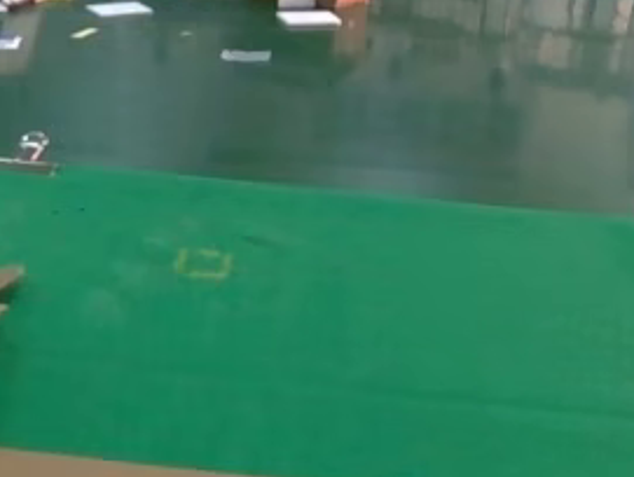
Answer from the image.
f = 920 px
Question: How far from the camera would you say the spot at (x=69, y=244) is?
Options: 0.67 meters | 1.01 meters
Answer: 0.67 meters

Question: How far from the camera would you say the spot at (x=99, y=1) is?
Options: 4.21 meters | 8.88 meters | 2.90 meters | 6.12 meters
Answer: 4.21 meters

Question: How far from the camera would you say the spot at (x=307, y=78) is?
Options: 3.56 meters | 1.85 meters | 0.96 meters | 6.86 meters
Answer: 3.56 meters

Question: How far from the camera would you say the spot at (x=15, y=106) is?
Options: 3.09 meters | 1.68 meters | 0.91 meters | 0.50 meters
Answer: 3.09 meters

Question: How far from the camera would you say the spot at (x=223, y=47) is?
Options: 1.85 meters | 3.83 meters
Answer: 3.83 meters

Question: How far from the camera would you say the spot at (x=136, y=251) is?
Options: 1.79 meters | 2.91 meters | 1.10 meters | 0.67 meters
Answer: 0.67 meters

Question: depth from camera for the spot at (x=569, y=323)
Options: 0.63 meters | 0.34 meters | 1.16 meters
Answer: 0.63 meters

